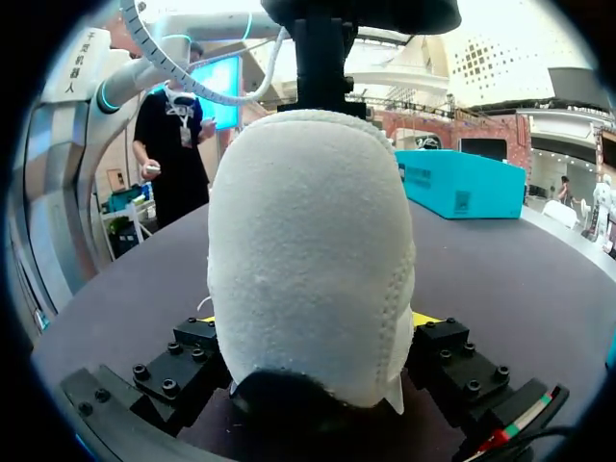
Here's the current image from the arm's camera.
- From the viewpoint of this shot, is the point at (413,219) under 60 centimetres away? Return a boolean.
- True
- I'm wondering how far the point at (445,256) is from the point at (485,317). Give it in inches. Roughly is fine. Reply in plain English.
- A string stretched from the point at (485,317) to the point at (445,256) would measure 4 inches.
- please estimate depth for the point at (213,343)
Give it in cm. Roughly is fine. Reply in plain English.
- Seen from the camera, the point at (213,343) lies at a depth of 6 centimetres.
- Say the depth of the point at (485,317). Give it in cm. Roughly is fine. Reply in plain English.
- The distance between the lens and the point at (485,317) is 12 centimetres.
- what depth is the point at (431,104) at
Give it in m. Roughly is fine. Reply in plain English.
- In camera coordinates, the point at (431,104) has a depth of 4.72 metres.
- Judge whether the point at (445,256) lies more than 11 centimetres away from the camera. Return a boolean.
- True
